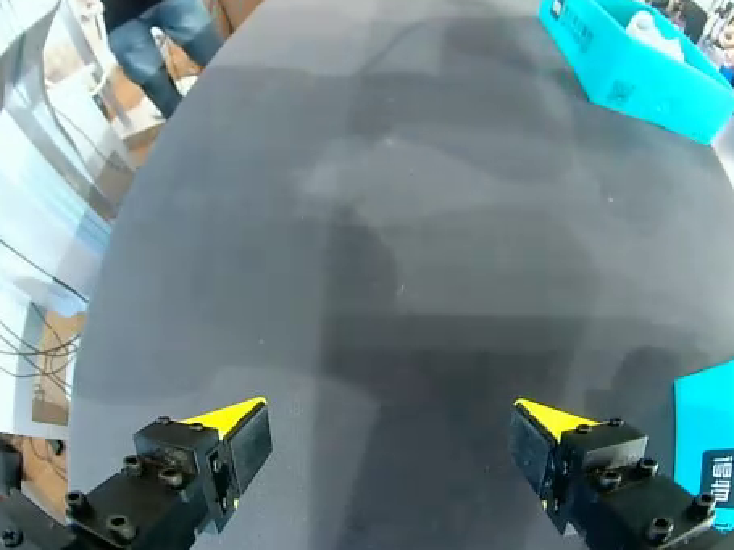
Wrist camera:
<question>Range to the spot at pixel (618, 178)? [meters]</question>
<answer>0.329 m</answer>
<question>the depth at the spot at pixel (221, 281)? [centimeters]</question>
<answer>30.1 cm</answer>
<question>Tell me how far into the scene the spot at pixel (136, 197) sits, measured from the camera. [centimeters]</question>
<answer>35.8 cm</answer>
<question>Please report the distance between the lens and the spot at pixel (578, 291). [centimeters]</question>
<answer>27.5 cm</answer>
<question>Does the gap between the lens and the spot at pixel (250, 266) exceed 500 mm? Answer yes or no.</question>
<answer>No</answer>
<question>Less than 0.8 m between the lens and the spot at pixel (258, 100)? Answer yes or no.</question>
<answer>Yes</answer>
